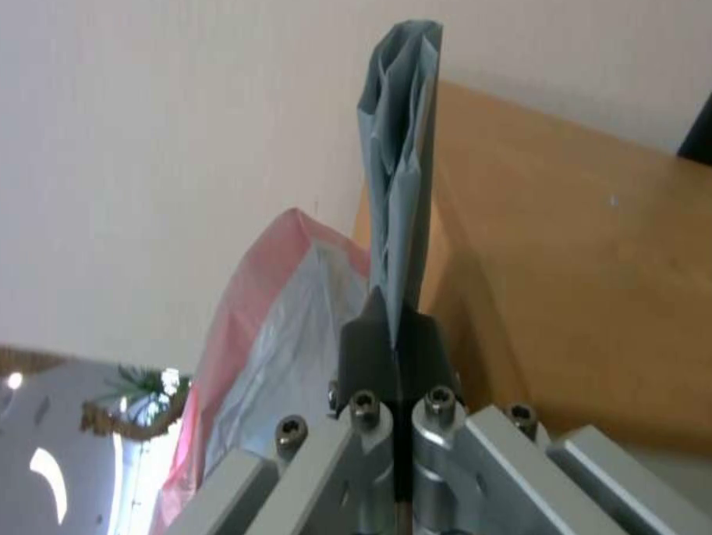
Of pixel (522, 386) and pixel (506, 250), which is a longer way from the camera?
Pixel (506, 250).
pixel (313, 105) or pixel (189, 354) nearer to camera
Pixel (313, 105).
At what distance from the camera does pixel (60, 179) appear?
45.6 centimetres.
Is pixel (688, 419) located more distant from the camera compared to pixel (23, 16)? (Y/N)
N.
